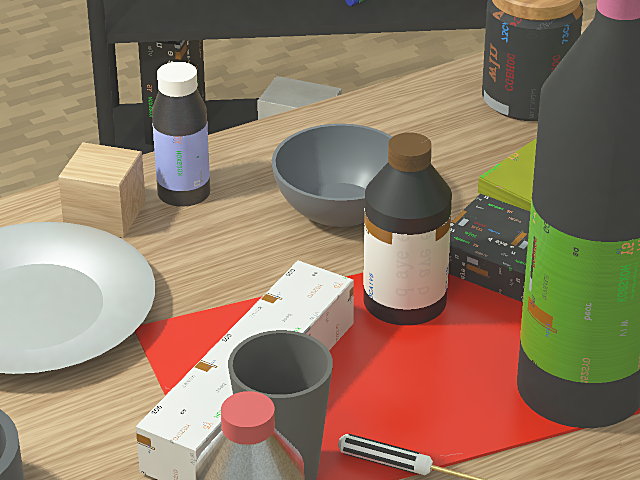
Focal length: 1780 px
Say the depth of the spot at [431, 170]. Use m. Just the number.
1.24
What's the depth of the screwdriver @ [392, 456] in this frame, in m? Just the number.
1.16
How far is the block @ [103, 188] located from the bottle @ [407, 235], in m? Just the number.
0.26
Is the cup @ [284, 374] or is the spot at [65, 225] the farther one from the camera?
spot at [65, 225]
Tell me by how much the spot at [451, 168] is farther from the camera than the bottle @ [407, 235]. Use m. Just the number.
0.22
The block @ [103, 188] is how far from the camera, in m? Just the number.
1.35
